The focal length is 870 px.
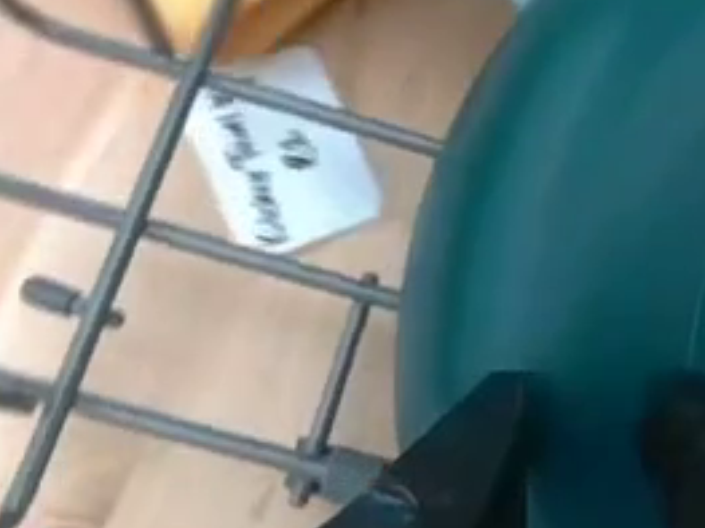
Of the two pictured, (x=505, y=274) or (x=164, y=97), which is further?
(x=164, y=97)

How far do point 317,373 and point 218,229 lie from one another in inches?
1.38

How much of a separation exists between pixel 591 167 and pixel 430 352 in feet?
0.096

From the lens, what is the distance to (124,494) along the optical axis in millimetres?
166

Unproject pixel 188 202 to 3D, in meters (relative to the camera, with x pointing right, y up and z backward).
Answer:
(-0.031, 0.012, -0.180)

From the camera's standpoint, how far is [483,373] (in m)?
0.099

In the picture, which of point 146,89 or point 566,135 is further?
point 146,89

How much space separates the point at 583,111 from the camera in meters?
0.098

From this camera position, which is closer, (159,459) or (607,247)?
(607,247)

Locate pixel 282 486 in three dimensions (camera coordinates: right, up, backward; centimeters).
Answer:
(-1.2, -4.0, -16.3)

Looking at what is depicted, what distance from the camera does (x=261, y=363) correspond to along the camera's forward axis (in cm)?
17.0

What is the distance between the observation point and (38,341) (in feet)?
0.578

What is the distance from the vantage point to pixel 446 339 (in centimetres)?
10.3

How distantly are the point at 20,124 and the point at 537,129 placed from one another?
12.3cm

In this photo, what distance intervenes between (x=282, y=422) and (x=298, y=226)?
0.038m

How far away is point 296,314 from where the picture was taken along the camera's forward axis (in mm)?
172

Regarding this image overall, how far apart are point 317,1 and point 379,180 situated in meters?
0.041

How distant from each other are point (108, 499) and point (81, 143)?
0.070 metres

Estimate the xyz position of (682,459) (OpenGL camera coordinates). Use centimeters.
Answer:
(3.5, -2.1, -8.8)

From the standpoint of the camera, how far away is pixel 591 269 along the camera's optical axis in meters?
0.095

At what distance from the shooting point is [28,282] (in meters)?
0.178
